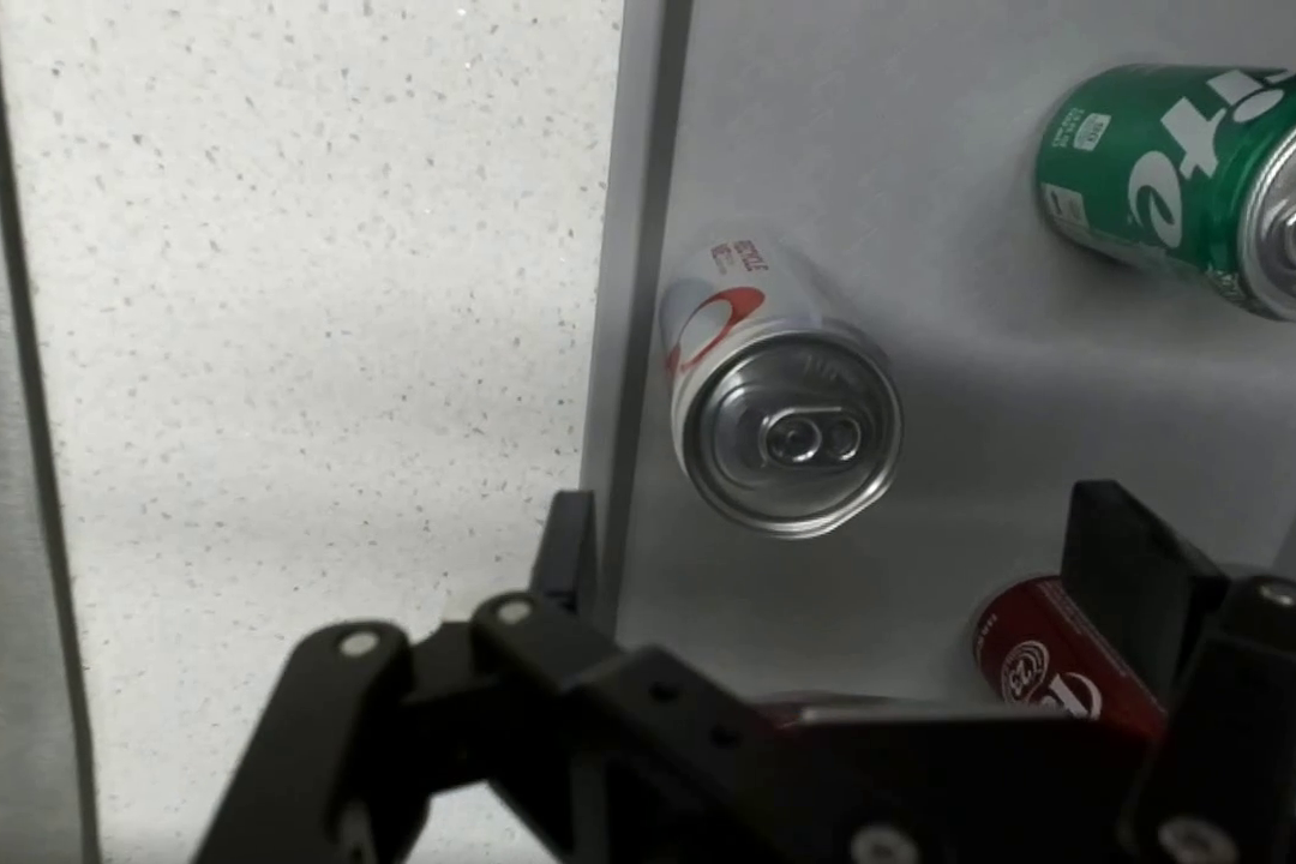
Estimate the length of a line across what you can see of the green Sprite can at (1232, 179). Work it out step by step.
True size ≈ 5.7 cm
Endpoints: (1229, 299), (1235, 70)
Size in the image = √((1235 − 1229)² + (299 − 70)²) = 229 px
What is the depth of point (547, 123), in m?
0.277
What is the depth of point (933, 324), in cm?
30.9
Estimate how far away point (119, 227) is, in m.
0.281
